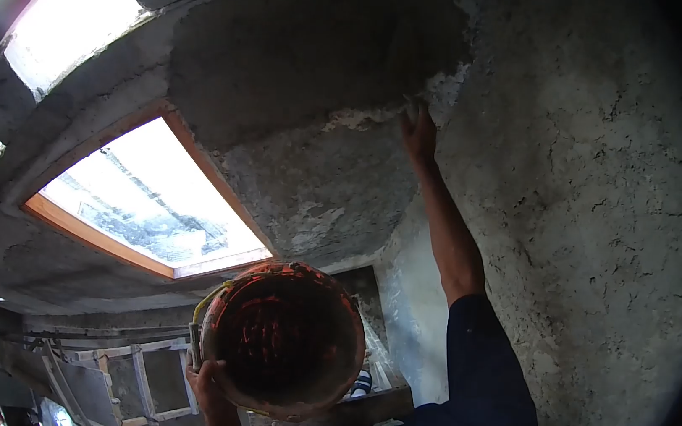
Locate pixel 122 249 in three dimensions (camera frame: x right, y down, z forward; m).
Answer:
(-1.056, 0.173, 0.913)

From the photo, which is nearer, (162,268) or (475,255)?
(475,255)

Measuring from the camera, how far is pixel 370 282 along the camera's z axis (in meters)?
2.340

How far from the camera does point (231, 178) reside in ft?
2.218

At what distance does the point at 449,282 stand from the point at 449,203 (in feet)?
0.499

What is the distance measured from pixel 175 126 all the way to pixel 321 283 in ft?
1.484

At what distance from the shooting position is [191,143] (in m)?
0.512

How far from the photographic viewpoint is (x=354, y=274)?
2399 mm

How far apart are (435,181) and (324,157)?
1.143ft

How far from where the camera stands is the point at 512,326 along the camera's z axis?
52.3cm

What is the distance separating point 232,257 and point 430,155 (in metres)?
1.325

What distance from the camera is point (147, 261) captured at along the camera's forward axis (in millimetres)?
1052

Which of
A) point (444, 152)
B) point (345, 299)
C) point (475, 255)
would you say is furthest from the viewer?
point (444, 152)

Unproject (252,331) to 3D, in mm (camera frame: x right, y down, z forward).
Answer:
(-202, 277, 531)

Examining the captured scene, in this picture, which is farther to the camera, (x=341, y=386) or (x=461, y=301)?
(x=341, y=386)

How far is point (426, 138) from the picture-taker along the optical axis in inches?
19.22

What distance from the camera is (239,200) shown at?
79.8cm

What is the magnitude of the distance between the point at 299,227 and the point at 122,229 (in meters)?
0.801

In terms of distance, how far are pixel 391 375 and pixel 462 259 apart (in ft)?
1.142

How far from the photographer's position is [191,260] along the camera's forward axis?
1.317 m

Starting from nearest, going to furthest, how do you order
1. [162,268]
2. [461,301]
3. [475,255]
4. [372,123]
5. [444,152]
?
[461,301] → [475,255] → [372,123] → [444,152] → [162,268]

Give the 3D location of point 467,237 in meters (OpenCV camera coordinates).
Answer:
(0.223, 0.042, 0.414)
